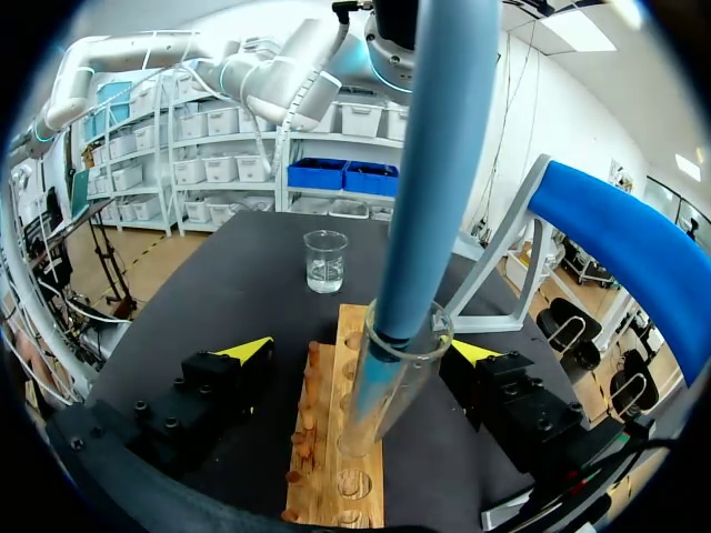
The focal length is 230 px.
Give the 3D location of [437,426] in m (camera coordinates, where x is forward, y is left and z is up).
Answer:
(0.193, -0.082, -0.178)

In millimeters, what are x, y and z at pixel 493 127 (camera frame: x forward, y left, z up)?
(1840, -1369, 1360)

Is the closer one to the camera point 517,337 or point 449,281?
point 517,337

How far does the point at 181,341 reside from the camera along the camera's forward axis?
9.24 inches

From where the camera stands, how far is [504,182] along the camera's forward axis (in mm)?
2154

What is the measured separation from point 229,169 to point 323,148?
0.895 meters

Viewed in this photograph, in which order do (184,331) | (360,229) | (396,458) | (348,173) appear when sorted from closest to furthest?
(396,458) < (184,331) < (360,229) < (348,173)

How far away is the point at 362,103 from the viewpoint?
170.3 centimetres

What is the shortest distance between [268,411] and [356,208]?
6.577ft

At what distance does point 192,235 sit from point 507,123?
11.332 feet

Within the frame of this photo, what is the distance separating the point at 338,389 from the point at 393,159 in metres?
2.223

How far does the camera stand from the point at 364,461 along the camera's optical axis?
0.103 m

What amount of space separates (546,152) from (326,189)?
2584 mm

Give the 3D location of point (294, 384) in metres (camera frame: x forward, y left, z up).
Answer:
(0.226, 0.073, -0.139)

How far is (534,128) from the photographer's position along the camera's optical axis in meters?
1.784

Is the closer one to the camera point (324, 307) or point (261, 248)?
point (324, 307)

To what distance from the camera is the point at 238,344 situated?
257 millimetres

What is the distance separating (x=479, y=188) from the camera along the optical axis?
7.188 feet

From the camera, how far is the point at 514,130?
1834 millimetres

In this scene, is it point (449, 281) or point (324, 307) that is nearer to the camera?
point (324, 307)

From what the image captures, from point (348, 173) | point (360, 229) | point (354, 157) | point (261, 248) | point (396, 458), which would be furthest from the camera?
point (354, 157)

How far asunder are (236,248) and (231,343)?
0.254m

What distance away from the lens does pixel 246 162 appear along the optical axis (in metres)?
1.602
